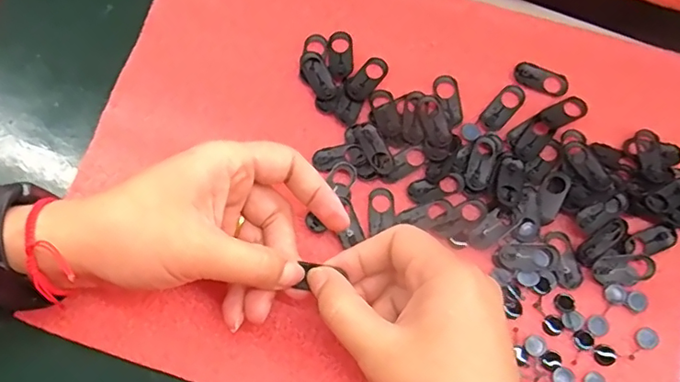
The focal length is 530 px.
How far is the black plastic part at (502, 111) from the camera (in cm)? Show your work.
Endpoints: (521, 87), (485, 128)
Real size ≈ 3.1 cm
Apparent size = √((521 − 485)² + (128 − 87)²) = 55 px
Depth = focal length × real size ÷ apparent size = 530 × 3.1 ÷ 55 = 29.9 cm
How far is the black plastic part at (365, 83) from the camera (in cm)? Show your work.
Endpoints: (381, 59), (349, 98)
Real size ≈ 3.0 cm
Apparent size = √((381 − 349)² + (98 − 59)²) = 50 px
Depth = focal length × real size ÷ apparent size = 530 × 3.0 ÷ 50 = 31.8 cm
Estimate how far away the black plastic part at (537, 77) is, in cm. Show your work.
Endpoints: (513, 69), (567, 90)
Real size ≈ 3.4 cm
Apparent size = √((567 − 513)² + (90 − 69)²) = 58 px
Depth = focal length × real size ÷ apparent size = 530 × 3.4 ÷ 58 = 31.1 cm
